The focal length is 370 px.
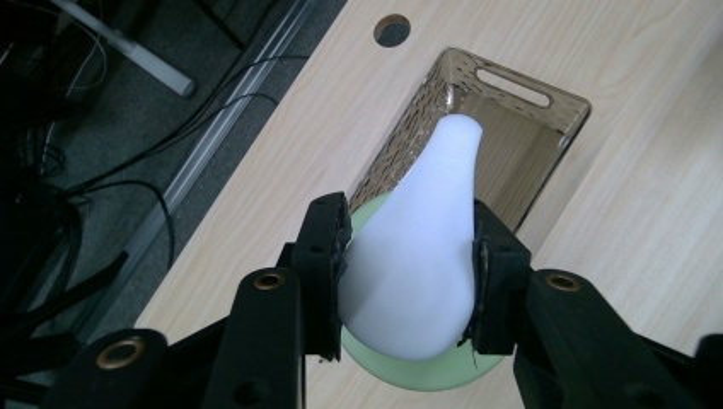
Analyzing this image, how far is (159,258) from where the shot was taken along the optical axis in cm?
130.2

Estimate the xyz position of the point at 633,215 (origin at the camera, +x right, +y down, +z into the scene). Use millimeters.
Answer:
(278, 11, 376)

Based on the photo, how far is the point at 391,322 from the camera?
0.087 meters

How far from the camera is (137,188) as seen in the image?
4.531 ft

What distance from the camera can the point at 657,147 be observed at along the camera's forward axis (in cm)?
38.2

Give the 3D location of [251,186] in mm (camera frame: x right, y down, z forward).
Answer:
(-151, -25, 509)

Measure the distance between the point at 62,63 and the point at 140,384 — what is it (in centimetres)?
213.2

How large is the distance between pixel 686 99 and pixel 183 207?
1.352m

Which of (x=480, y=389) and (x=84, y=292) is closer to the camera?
(x=480, y=389)

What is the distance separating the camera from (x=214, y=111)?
4.412 ft

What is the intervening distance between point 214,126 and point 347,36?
3.186 ft

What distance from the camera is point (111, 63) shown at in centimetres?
153.4

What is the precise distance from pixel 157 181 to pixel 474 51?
1.277 metres

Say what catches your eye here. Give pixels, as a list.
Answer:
- slot handle (514, 86)

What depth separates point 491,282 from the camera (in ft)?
0.263

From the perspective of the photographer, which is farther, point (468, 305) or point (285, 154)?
point (285, 154)

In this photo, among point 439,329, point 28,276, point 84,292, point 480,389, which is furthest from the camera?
point 28,276

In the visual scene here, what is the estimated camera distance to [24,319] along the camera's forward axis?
3.853 ft
